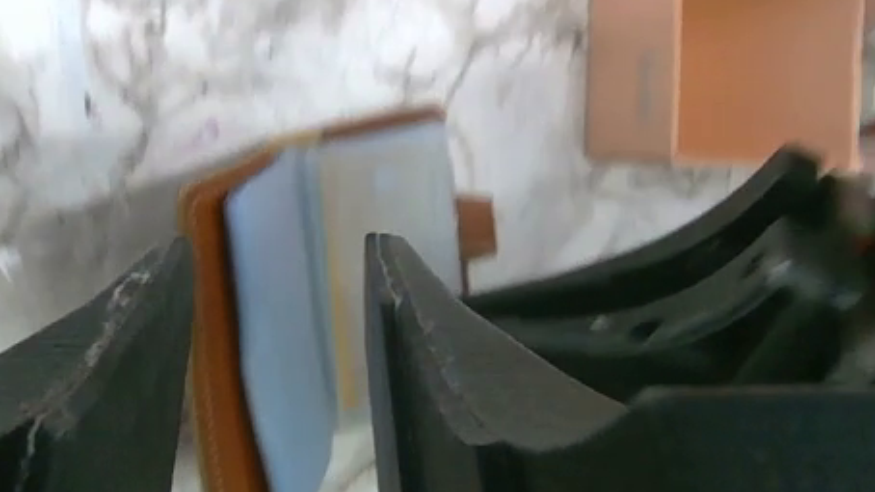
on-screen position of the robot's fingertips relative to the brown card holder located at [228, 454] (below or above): Above
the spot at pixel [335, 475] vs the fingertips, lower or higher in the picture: Lower
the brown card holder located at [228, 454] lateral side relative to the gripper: Left
